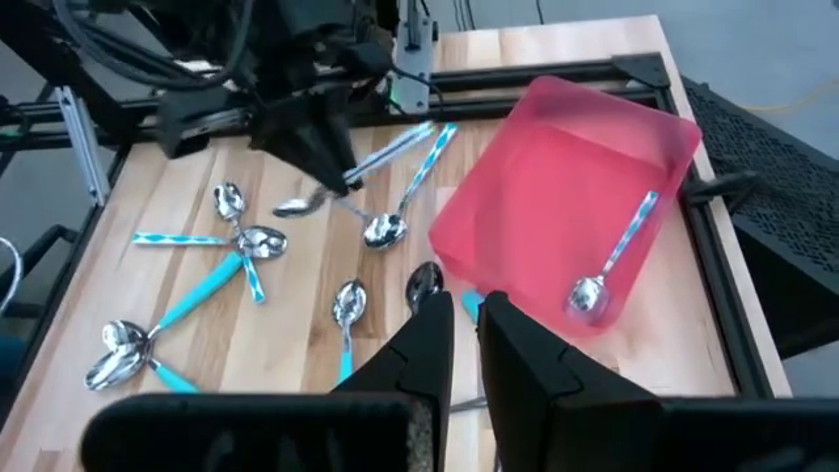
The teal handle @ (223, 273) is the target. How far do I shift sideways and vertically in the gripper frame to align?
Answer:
Left 9.5in / down 6.0in
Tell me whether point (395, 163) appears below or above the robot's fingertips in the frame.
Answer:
Above
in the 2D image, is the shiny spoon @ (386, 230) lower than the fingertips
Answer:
No
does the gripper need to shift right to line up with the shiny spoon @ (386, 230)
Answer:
No
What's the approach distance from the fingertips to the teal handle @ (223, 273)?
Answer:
~13.5in
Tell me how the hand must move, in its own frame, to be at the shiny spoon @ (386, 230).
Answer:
Left 2.1in / down 4.0in / forward 13.9in
